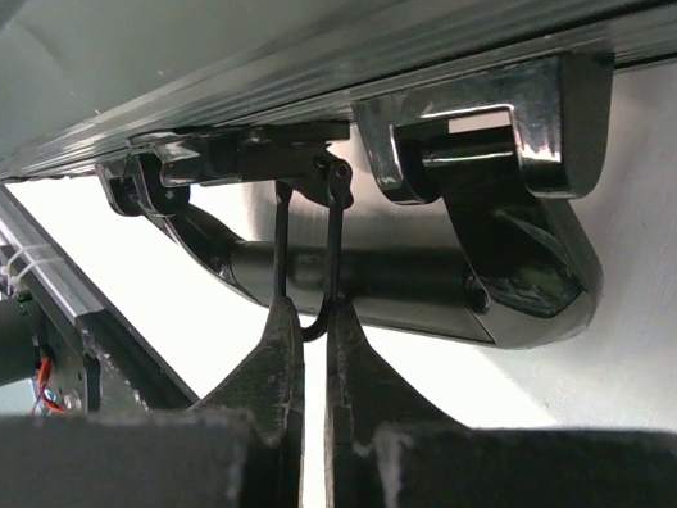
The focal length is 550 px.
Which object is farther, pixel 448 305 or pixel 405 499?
pixel 448 305

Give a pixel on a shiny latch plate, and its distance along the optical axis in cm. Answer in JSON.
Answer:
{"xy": [494, 140], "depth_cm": 8.1}

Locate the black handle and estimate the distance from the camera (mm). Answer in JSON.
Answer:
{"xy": [417, 277], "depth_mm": 127}

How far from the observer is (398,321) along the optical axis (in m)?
0.135

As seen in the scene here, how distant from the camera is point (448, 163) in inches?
3.48

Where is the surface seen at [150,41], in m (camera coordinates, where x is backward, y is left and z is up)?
(-0.062, 0.022, 0.024)

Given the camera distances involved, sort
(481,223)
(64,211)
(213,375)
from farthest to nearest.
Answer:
(64,211)
(213,375)
(481,223)

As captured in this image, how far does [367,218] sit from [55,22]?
10.6 centimetres

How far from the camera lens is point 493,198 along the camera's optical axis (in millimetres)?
94

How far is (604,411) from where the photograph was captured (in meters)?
0.123

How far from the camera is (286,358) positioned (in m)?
0.099

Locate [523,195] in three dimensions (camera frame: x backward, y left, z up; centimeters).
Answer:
(-9.3, -3.1, 1.0)

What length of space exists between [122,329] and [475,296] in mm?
308

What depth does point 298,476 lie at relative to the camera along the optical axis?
0.046 m

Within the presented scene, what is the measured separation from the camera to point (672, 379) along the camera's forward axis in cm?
11.2

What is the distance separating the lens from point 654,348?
0.371ft

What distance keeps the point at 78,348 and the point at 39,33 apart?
13.01 inches

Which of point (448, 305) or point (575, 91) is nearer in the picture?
point (575, 91)

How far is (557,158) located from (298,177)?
0.068 metres
